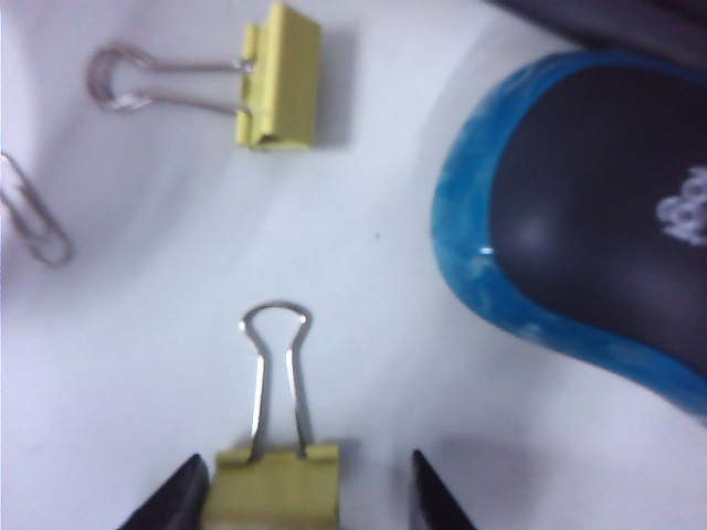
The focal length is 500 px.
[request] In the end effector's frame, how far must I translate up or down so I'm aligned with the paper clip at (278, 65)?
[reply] up: 6.3 cm
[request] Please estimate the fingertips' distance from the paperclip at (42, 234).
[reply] 7.5 cm
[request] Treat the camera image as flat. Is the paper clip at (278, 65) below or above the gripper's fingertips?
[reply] above
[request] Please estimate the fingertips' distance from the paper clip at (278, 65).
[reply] 7.6 cm
